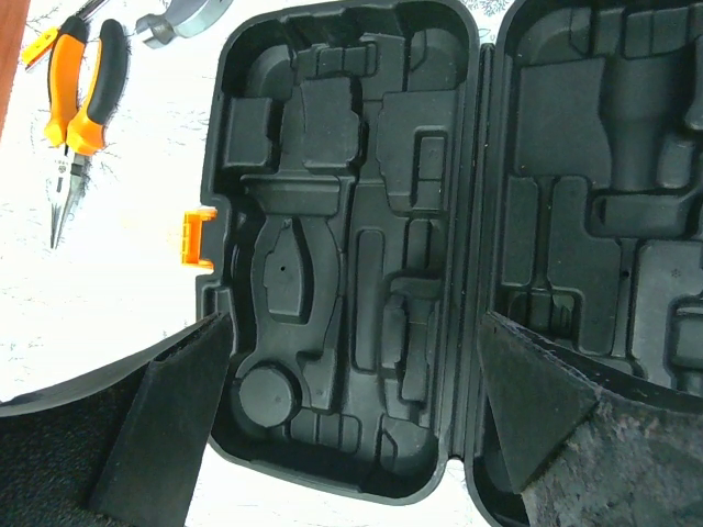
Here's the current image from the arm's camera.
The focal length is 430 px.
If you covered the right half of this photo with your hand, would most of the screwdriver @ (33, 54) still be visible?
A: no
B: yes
B
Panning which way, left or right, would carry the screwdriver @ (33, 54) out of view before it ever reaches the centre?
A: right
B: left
A
